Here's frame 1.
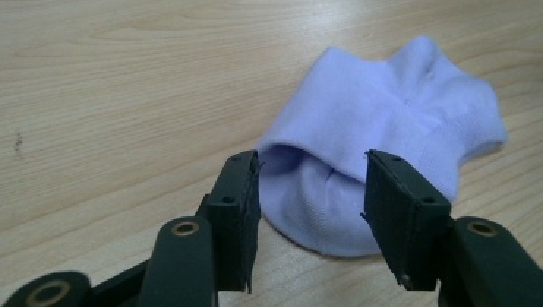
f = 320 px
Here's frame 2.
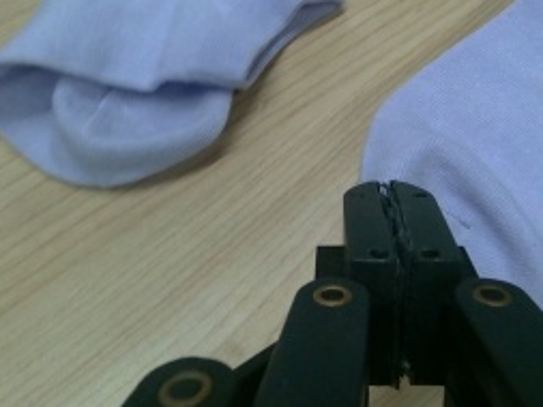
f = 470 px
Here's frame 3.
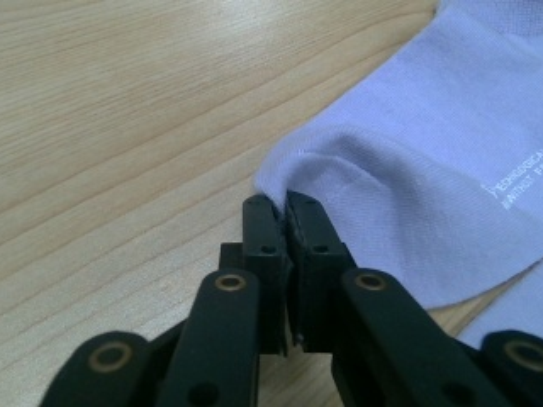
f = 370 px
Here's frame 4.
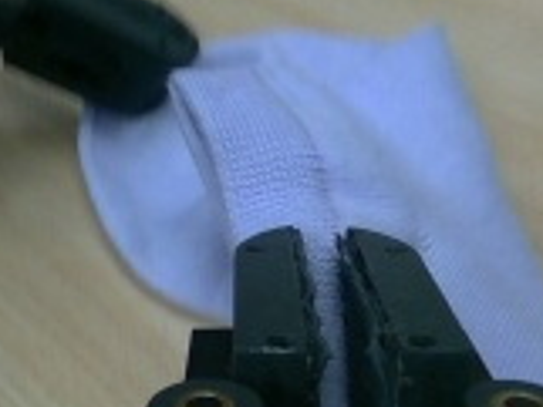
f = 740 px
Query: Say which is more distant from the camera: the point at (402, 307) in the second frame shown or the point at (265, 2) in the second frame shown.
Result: It's the point at (265, 2) in the second frame shown.
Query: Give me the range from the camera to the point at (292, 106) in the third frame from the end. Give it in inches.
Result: It's 6.3 in away.
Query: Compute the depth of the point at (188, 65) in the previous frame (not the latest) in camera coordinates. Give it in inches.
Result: Around 5.6 in.
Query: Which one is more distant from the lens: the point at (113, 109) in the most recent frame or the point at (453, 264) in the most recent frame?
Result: It's the point at (113, 109) in the most recent frame.
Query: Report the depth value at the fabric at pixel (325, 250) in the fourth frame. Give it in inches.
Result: It's about 4.1 in away.
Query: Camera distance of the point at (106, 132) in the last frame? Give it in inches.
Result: 7.0 in or so.
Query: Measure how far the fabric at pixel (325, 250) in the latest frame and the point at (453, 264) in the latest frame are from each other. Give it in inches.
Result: roughly 1.3 in
